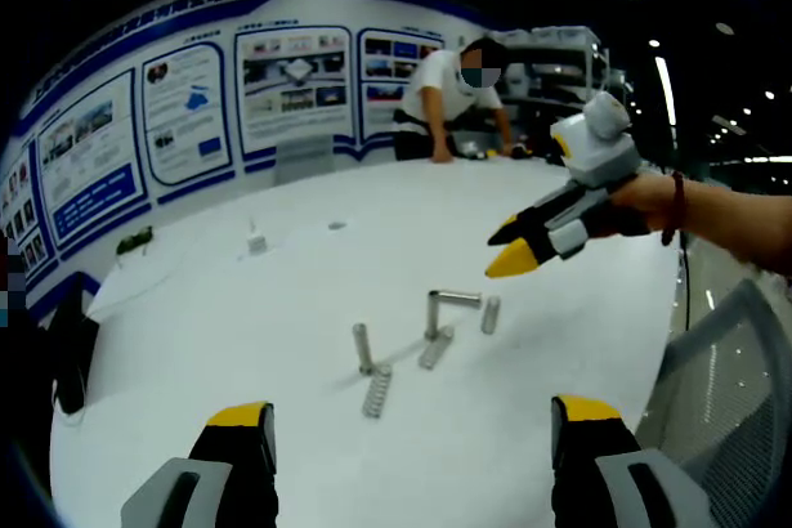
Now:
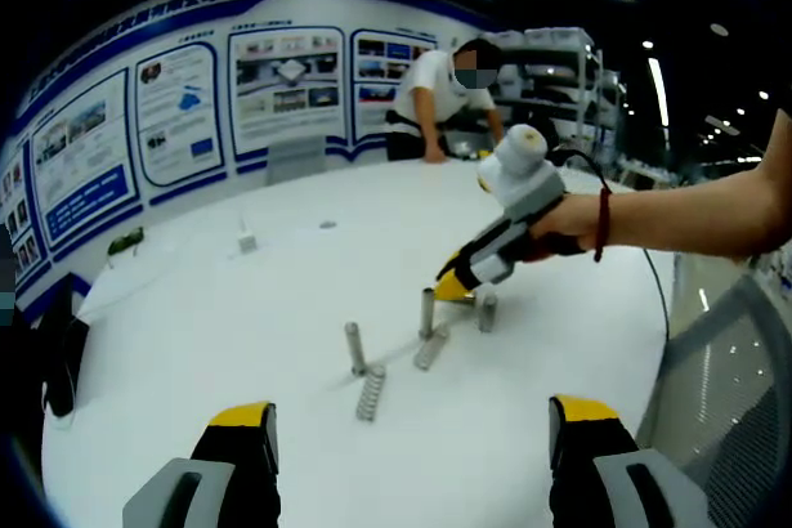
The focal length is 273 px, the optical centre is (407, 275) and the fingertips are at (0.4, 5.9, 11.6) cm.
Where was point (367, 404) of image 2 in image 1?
[373, 402]
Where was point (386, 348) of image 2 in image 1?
[393, 348]
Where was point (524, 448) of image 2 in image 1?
[526, 449]
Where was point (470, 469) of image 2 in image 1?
[473, 467]
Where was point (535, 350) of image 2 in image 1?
[538, 352]
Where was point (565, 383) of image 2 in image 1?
[568, 383]
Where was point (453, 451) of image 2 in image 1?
[456, 449]
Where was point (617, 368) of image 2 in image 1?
[620, 369]
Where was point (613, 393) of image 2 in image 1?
[615, 392]
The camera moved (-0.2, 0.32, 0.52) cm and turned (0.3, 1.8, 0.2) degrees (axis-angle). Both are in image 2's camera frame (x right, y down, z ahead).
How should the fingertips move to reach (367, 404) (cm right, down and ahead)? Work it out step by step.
Same point in image 1: (373, 402)
Lens distortion: small
With the camera's turn undone = (373, 402) rotated by (-0.3, -1.8, -0.2) degrees = (365, 404)
Shift in x = 365 - 367 = -2 px, too small to triangulate
Estimated depth ≈ 20.8 cm
Right of the camera ≈ -3.3 cm
Down from the camera ≈ 10.7 cm
From the fingertips = (right, down, depth) - fingertips = (-3.3, 10.7, 20.8) - (0.4, 5.9, 11.6) = (-3.7, 4.8, 9.2) cm
Is that point where the fingertips would close? no
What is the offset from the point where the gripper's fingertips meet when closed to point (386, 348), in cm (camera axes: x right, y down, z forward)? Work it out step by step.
Same point in image 1: (393, 348)
Lens distortion: small
With the camera's turn undone = (393, 348) rotated by (-0.3, -1.8, -0.2) degrees = (385, 350)
Shift in y = 350 - 348 = 2 px, too small to triangulate
Estimated depth ≈ 27.1 cm
Right of the camera ≈ -2.1 cm
Down from the camera ≈ 7.4 cm
From the fingertips = (right, down, depth) - fingertips = (-2.1, 7.4, 27.1) - (0.4, 5.9, 11.6) = (-2.5, 1.5, 15.5) cm
Is that point where the fingertips would close? no
